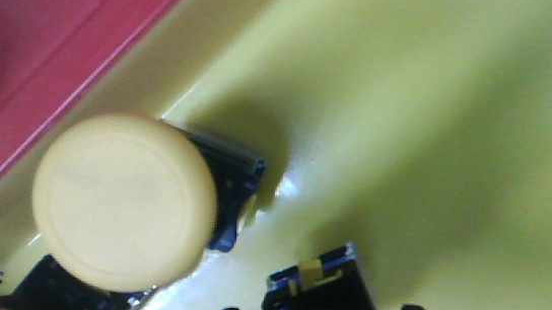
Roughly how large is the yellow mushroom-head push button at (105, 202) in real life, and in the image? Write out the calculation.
Real span ~ 4.0 cm
Opposite edges: (32, 202), (215, 202)
Span in the image = 215 - 32 = 183 px
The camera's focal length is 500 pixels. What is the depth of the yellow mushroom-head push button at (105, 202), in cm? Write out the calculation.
Distance from the camera = focal length * real span / span in the image = 500 * 4.0 / 183 = 10.9 cm
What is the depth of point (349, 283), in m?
0.14
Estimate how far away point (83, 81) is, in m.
0.15
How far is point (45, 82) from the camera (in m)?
0.15
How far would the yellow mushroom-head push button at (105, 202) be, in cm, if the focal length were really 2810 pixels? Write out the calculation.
Distance from the camera = focal length * real span / span in the image = 2810 * 4.0 / 183 = 61.4 cm
